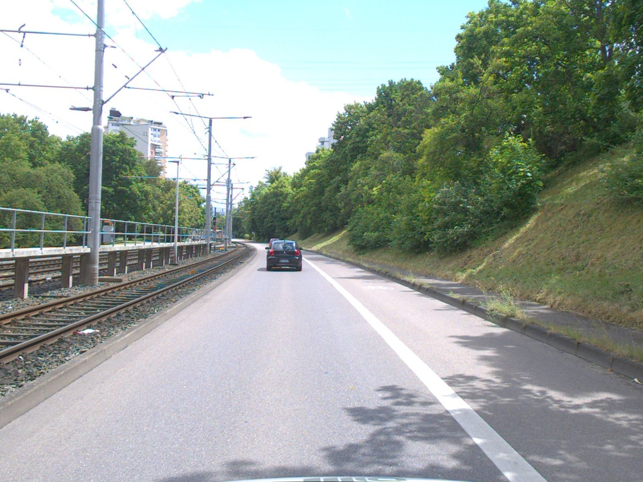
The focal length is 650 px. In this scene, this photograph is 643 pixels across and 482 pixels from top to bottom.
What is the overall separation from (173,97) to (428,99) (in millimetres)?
12661

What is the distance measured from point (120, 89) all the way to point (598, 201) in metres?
14.9

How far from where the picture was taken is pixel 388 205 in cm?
4057

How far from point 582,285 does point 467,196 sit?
13211 mm

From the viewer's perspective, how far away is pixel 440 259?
27.7 meters

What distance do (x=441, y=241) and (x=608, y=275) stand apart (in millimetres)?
14299

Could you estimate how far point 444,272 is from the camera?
24.3 m

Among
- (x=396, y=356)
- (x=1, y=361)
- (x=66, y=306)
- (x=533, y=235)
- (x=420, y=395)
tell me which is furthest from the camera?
(x=533, y=235)

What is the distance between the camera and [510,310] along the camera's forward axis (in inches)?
474

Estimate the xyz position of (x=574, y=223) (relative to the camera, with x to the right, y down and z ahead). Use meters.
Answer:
(7.42, -0.50, 19.06)

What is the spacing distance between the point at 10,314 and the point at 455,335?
8926mm

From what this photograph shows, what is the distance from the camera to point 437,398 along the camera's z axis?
248 inches

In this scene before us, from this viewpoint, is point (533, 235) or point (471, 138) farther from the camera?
point (471, 138)

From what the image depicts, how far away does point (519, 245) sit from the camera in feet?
69.7

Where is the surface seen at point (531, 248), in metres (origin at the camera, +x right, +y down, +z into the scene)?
(6.33, 0.23, 19.57)

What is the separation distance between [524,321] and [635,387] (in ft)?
14.1

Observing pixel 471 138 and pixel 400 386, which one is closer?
pixel 400 386

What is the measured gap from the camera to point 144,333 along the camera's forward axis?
10.1m

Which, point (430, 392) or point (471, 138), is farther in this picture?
point (471, 138)

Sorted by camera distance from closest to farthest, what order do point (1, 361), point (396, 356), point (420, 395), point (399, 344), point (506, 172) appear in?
point (420, 395) → point (1, 361) → point (396, 356) → point (399, 344) → point (506, 172)

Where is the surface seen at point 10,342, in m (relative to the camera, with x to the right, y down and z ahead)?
(-4.64, 1.44, 9.69)

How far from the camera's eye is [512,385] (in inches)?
276

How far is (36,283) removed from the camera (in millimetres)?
19687
